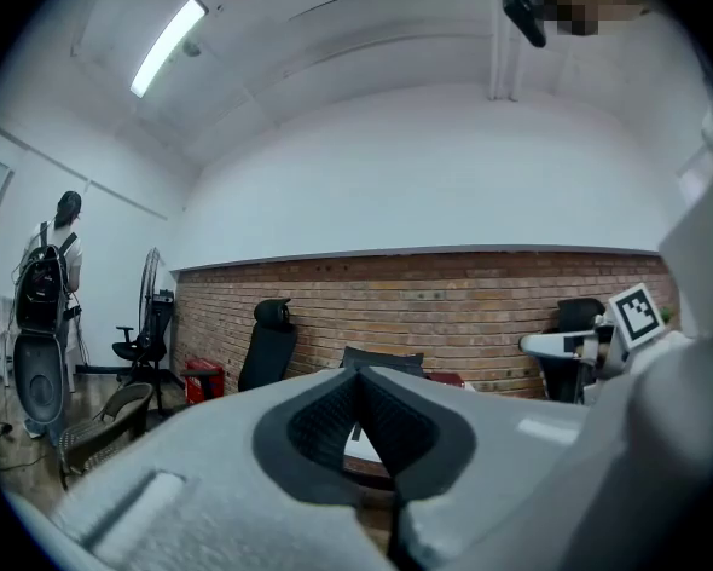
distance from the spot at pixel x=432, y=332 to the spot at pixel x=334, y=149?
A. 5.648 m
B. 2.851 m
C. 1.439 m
C
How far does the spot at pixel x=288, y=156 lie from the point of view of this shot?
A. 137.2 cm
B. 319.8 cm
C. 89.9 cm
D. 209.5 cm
A
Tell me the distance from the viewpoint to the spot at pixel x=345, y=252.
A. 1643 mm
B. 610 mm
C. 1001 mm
C
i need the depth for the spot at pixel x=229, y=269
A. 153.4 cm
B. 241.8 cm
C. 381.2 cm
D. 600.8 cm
A
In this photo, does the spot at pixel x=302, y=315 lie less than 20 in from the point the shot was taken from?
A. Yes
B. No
B
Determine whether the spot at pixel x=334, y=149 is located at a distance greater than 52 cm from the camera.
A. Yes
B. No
A
